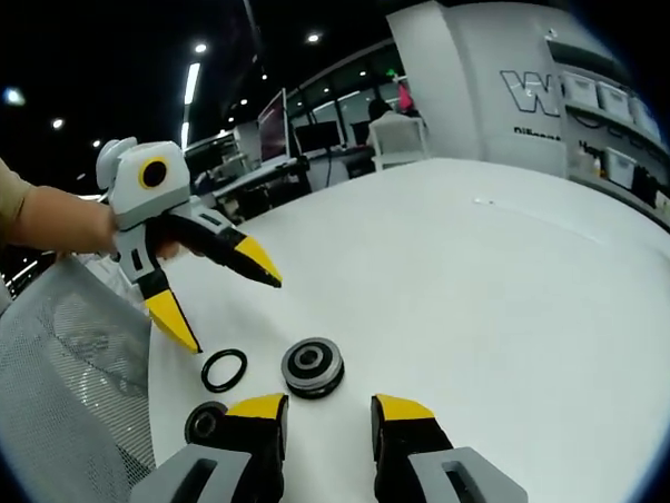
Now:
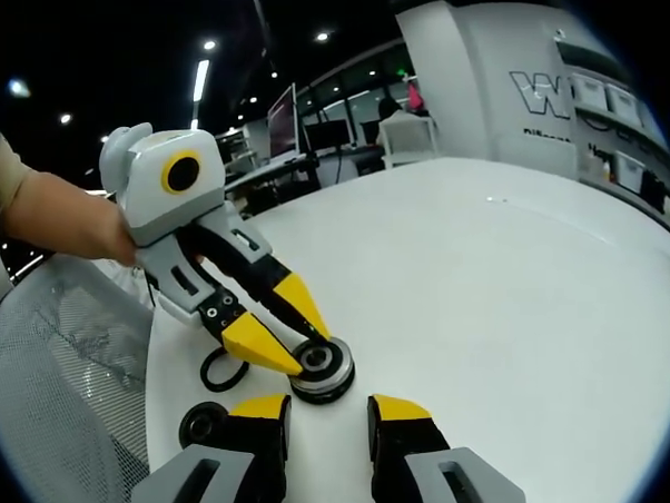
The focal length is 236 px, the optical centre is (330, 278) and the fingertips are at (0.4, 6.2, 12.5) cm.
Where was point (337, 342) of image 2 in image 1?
[327, 342]
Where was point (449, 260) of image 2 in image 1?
[436, 263]
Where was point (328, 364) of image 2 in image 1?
[320, 362]
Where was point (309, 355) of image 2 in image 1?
[302, 355]
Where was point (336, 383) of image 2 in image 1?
[327, 380]
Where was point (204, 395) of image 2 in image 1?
[205, 396]
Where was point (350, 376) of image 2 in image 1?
[339, 373]
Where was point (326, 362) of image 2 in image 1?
[318, 360]
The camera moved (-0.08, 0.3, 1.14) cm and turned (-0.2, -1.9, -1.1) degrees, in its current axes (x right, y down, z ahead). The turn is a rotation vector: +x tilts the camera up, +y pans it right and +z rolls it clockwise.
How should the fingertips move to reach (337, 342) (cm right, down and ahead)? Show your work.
In image 1: (327, 342)
Lens distortion: small
With the camera's turn undone = (327, 342) rotated by (0.2, 1.9, 1.1) degrees = (334, 341)
Parallax in x = 334 - 337 = -3 px, too small to triangulate
Depth by eye ~ 14.4 cm
Right of the camera = (x - centre x) * depth / focal length = (337 - 330) * 14.4 / 236 = 0.4 cm
Down from the camera = (y - centre y) * depth / focal length = (342 - 278) * 14.4 / 236 = 3.9 cm
Offset = (right, down, depth) - fingertips = (0.4, 3.9, 14.4) - (0.4, 6.2, 12.5) = (0.0, -2.3, 1.9) cm
Between the fingers? no
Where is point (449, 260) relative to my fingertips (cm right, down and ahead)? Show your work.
In image 1: (436, 263)
Lens distortion: small
With the camera's turn undone = (436, 263) rotated by (0.2, 1.9, 1.1) degrees = (446, 264)
Parallax in y = 264 - 260 = 4 px, too small to triangulate
Depth by eye ~ 22.5 cm
Right of the camera ~ 12.5 cm
Down from the camera ~ -1.8 cm
Offset = (right, down, depth) - fingertips = (12.5, -1.8, 22.5) - (0.4, 6.2, 12.5) = (12.1, -8.0, 10.0) cm
Between the fingers? no
